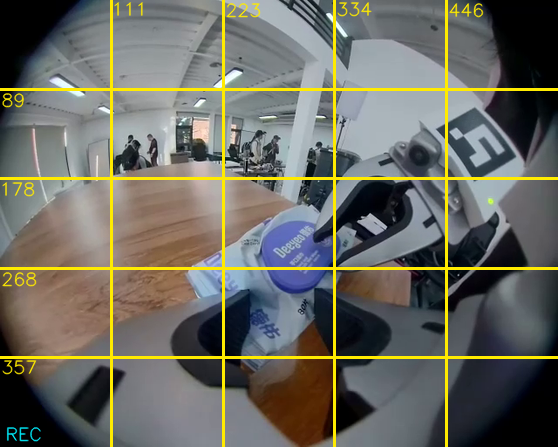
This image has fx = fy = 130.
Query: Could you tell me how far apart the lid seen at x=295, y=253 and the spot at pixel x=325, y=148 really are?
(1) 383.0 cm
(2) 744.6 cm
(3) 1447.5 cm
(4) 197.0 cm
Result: 4
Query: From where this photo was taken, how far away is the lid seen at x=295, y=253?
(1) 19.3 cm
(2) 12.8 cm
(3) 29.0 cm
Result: 2
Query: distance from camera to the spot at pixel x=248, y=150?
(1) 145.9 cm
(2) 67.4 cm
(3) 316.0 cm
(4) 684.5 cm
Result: 3
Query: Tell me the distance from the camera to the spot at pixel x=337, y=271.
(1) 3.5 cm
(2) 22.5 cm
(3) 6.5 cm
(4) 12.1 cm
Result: 4
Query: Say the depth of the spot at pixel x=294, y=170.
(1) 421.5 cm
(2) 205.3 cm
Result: 2
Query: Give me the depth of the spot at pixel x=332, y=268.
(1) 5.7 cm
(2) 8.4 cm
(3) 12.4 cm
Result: 3
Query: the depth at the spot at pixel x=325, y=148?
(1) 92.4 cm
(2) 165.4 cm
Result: 2
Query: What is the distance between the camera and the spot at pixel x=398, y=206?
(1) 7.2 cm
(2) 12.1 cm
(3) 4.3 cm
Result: 2
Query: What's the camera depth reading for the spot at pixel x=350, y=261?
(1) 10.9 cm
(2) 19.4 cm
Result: 1
